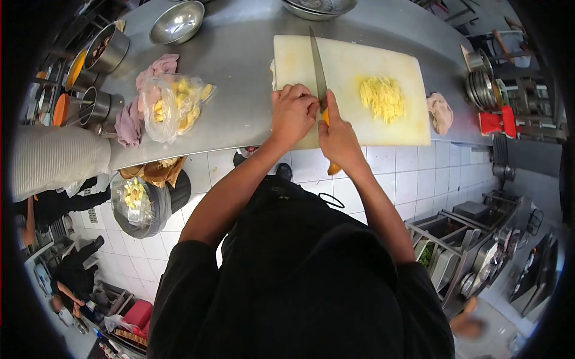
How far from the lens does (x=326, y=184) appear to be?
4.528 ft

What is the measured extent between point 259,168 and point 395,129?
373 mm

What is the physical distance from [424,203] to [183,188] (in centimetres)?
217.2

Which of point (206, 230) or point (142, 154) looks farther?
point (142, 154)

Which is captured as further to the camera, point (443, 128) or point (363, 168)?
point (443, 128)

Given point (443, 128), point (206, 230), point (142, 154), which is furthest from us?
point (443, 128)

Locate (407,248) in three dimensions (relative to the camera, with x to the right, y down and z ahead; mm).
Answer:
(220, 126, 287)

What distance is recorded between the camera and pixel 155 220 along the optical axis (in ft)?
2.31

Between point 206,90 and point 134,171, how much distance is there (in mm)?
515

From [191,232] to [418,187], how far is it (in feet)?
6.10

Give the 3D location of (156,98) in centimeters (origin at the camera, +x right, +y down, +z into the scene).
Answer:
(-33.2, -20.6, 31.9)

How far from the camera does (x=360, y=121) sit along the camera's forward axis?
1.382 feet

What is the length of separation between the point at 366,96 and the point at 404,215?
153.4 cm

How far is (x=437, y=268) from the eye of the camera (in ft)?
3.20

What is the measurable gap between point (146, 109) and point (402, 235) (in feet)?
2.07

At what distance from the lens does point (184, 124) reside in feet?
1.18

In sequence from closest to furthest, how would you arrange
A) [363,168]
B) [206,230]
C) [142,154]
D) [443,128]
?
[206,230] → [363,168] → [142,154] → [443,128]

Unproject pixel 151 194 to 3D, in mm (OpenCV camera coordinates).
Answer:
(-667, 58, 677)

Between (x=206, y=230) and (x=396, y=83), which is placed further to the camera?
(x=396, y=83)

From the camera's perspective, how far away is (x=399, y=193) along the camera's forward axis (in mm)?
1463

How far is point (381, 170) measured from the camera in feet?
4.60

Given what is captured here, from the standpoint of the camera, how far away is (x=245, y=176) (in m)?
0.30

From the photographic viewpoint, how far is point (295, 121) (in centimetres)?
32.6
